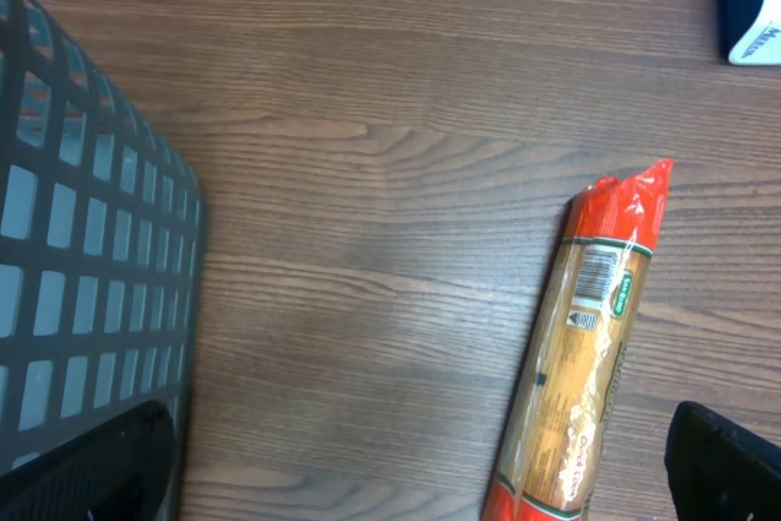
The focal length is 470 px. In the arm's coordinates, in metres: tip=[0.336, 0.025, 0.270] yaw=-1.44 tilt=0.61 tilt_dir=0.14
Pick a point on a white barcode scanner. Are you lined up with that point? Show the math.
White barcode scanner: pixel (775, 31)
Going straight down, the gripper lands at: (410, 359)
Error right in the image ≈ 0.275 m
Error up in the image ≈ 0.249 m
Image right, in the arm's axes = (cos(yaw), sin(yaw)) = (cos(-1.44), sin(-1.44)) = (0.130, -0.991)
Image up, in the arm's axes = (-sin(yaw), cos(yaw)) = (0.991, 0.130)
Move = error right · image right + error up · image up = 0.275 · (0.130, -0.991) + 0.249 · (0.991, 0.130) = (0.283, -0.240) m
Goal = tip + move = (0.336, 0.025) + (0.283, -0.240) = (0.619, -0.215) m
Distance to move = √(0.283² + (-0.240)²) = 0.371 m
Lined up (within 0.02 m)? 0.371 ≥ 0.02, so no
